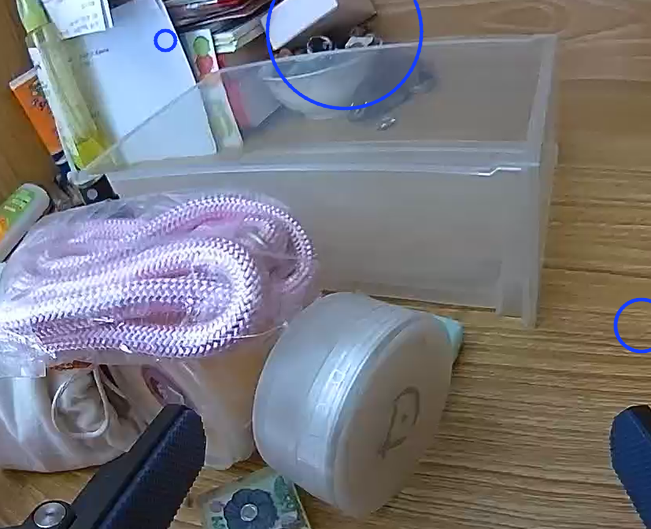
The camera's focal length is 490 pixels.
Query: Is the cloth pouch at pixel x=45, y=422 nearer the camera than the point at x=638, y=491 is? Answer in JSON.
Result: {"value": false}
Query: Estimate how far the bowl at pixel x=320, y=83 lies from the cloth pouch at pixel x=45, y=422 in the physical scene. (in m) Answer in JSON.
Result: {"value_m": 0.28}
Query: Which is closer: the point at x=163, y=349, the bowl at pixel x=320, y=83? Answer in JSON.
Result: {"value": "point at x=163, y=349"}
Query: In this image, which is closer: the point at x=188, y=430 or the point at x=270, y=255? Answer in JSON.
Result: {"value": "point at x=188, y=430"}
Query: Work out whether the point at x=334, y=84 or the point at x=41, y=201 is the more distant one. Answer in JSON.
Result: {"value": "point at x=41, y=201"}
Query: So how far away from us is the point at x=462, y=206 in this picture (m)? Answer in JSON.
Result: {"value_m": 0.16}
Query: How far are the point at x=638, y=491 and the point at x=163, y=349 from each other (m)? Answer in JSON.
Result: {"value_m": 0.12}
